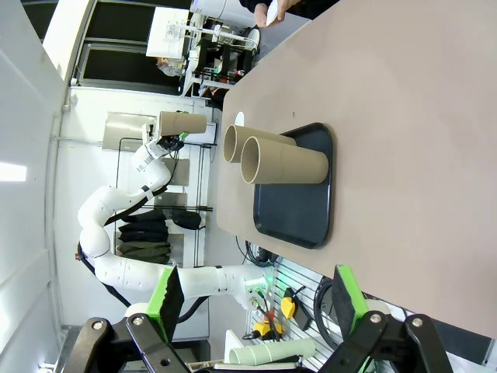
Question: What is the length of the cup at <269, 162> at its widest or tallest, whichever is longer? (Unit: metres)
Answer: 0.171

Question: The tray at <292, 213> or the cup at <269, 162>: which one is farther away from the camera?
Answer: tray

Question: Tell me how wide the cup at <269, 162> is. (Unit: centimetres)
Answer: 7.4

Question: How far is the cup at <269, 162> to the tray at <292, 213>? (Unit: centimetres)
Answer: 21.4

